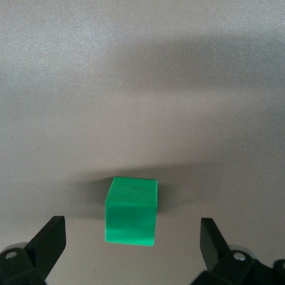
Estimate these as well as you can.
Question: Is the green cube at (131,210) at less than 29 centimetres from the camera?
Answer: Yes

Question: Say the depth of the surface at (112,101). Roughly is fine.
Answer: It's about 15 centimetres away.

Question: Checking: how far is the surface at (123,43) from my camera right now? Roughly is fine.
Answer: Roughly 14 centimetres from the viewpoint.

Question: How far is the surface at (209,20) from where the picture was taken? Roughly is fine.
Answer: Roughly 13 centimetres.

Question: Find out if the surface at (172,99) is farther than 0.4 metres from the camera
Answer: No

